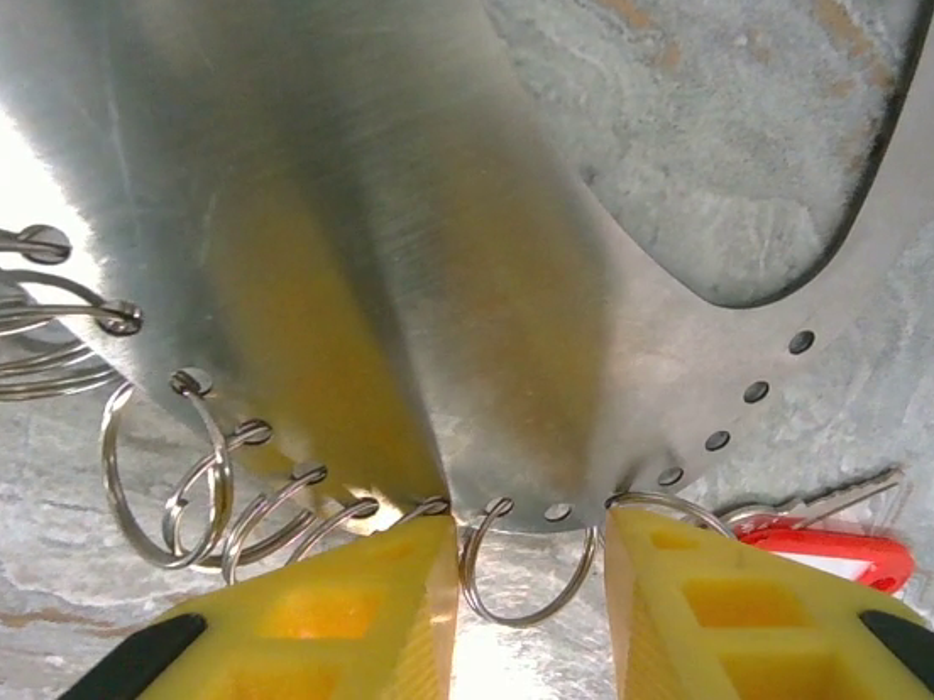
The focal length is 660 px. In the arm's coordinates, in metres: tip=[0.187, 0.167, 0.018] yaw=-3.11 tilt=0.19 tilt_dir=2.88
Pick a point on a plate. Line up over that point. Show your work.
Plate: at (493, 227)
Where the gripper would land: (524, 504)
Error right in the image ≈ -0.003 m
Error up in the image ≈ 0.046 m
Image right, in the arm's axes = (cos(yaw), sin(yaw)) = (cos(-3.11), sin(-3.11)) = (-1.000, -0.032)
Image up, in the arm's axes = (-sin(yaw), cos(yaw)) = (0.032, -1.000)
Move = error right × image right + error up × image up = -0.003 × (-1.000, -0.032) + 0.046 × (0.032, -1.000) = (0.004, -0.046) m
Target = tip + move = (0.187, 0.167) + (0.004, -0.046) = (0.191, 0.121) m
Length of the move = √(0.004² + (-0.046)²) = 0.046 m
Already lined up (within 0.02 m)? 0.046 ≥ 0.02, so no
